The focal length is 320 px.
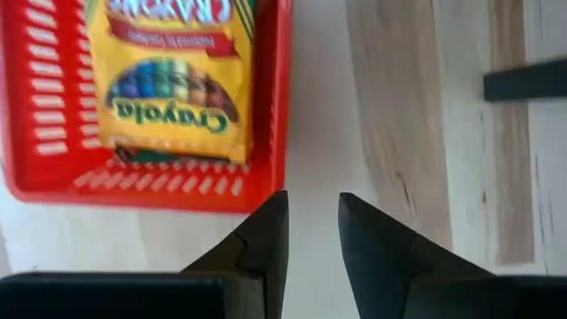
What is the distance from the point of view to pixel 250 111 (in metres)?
0.144

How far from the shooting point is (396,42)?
0.169 metres

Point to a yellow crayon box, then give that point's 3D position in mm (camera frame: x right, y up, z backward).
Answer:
(173, 68), at (-46, 38, -135)

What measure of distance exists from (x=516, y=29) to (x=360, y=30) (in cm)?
8.0

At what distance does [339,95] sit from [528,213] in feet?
0.404

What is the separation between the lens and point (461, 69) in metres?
0.169

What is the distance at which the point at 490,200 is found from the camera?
0.177 m

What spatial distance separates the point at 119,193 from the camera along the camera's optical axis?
5.29 inches

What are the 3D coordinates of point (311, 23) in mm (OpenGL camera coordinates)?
(15, 72, -171)

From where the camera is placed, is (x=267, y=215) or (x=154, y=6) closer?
(x=267, y=215)

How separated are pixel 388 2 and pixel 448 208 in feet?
0.380

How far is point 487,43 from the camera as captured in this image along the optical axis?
0.545 ft

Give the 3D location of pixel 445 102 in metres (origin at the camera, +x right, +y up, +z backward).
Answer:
(0.087, 0.031, -0.172)

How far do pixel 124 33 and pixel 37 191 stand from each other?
0.243 feet

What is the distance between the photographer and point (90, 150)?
161 millimetres

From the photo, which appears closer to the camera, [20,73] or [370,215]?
[370,215]

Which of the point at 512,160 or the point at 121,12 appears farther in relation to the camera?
the point at 512,160

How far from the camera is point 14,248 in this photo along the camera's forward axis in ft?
0.661
